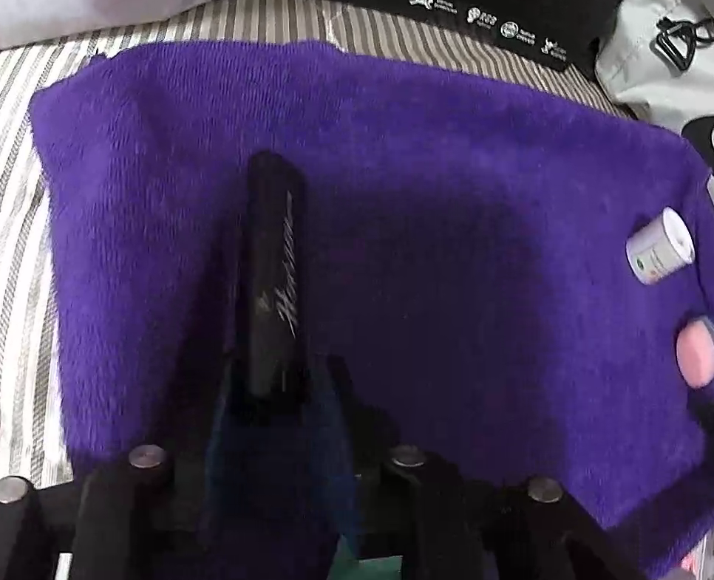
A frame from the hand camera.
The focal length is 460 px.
Of the pair point (553, 222) and point (191, 171), the one farther out is point (553, 222).
The distance from the camera to point (535, 185) is 20.3 cm.
From the viewpoint of this photo, point (15, 33) is 12.6 cm away.
Of the two, point (32, 420) and point (412, 346), the one nearest the camera is point (32, 420).
From the look of it, point (52, 12) is 12.4 cm from the camera.
